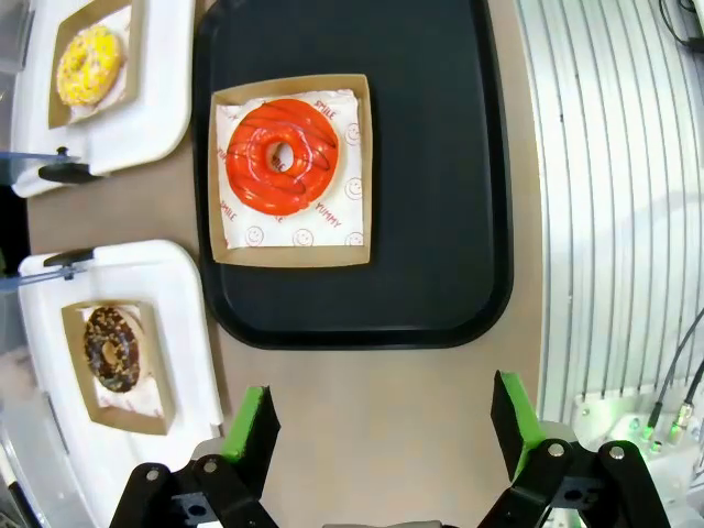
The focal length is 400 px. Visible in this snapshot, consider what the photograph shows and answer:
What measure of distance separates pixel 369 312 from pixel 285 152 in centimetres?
15.1

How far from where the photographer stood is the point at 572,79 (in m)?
0.390

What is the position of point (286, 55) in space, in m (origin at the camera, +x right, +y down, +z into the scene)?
(-0.059, -0.193, 0.321)

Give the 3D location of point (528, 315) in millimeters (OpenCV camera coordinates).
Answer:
(151, 39, 318)

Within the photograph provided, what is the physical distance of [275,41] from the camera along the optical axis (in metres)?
0.321

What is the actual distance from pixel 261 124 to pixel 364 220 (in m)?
0.113

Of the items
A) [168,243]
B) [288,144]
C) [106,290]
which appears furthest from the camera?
[106,290]

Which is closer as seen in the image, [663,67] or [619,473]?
[619,473]

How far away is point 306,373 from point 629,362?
0.421 meters

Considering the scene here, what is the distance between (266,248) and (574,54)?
1.394ft

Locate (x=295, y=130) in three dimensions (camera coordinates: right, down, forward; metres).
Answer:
(-0.043, -0.107, 0.291)

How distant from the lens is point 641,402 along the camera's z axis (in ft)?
1.422

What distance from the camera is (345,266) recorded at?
0.339m

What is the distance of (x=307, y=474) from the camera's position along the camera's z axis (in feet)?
1.228

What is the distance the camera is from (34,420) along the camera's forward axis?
1.284 feet

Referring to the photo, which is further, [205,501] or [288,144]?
[288,144]

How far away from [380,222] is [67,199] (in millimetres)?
372

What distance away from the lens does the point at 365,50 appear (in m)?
0.310

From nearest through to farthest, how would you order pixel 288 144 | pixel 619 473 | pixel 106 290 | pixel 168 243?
pixel 619 473 < pixel 288 144 < pixel 168 243 < pixel 106 290

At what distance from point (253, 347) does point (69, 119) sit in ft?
1.099

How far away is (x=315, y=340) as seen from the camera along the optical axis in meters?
0.349

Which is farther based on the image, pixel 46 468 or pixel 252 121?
pixel 46 468

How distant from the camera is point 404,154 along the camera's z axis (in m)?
0.318
